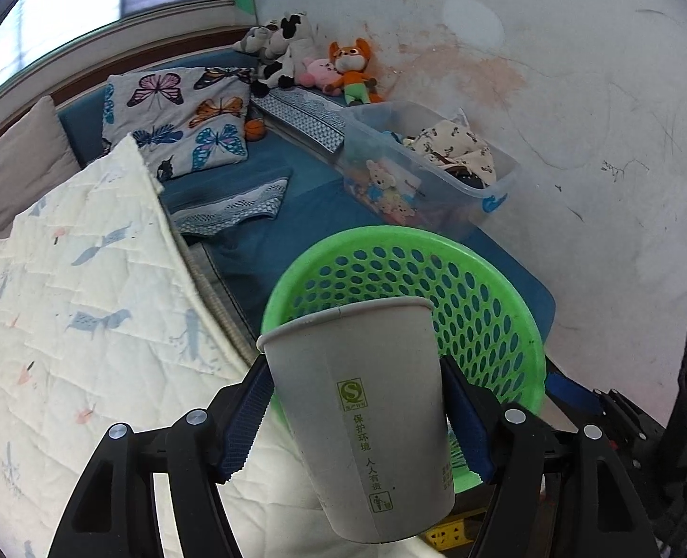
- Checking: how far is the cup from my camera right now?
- 80 mm
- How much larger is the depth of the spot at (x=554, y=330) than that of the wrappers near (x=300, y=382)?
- I can't find the wrappers in this picture.
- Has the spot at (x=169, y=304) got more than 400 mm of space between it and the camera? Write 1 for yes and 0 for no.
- 0
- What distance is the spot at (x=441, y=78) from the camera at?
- 683 mm
